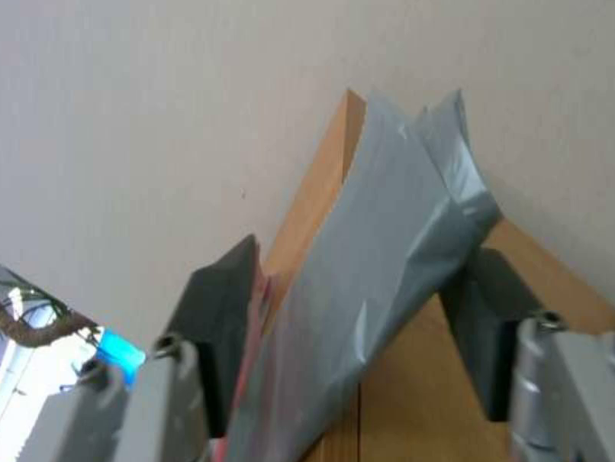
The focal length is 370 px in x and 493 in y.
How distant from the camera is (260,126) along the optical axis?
0.419 m

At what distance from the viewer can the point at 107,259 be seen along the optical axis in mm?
518

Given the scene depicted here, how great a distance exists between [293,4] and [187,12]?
0.360 feet

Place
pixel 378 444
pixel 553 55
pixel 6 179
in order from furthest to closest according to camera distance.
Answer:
pixel 6 179 > pixel 553 55 > pixel 378 444

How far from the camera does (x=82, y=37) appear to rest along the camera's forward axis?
1.305 feet

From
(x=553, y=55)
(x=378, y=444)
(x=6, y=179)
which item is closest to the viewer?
(x=378, y=444)

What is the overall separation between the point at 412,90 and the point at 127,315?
463 mm

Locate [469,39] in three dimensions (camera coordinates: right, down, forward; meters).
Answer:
(0.161, -0.143, 0.363)

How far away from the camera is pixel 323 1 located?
14.24 inches

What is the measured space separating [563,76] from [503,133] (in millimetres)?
68

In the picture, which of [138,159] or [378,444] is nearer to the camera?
[378,444]

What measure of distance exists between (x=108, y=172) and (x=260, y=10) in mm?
247

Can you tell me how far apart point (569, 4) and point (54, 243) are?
64.8 centimetres

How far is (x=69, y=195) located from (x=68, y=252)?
0.073 m

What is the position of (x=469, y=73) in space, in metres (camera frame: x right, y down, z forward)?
(0.167, -0.121, 0.376)

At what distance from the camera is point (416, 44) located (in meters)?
0.369

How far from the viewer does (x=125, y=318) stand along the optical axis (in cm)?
56.1

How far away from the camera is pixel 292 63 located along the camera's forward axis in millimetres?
388

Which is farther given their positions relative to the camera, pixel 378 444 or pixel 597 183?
pixel 597 183

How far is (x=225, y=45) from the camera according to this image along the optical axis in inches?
15.24

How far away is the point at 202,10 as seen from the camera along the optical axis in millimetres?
375

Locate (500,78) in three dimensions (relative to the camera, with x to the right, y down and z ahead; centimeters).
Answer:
(19.9, -11.8, 37.5)
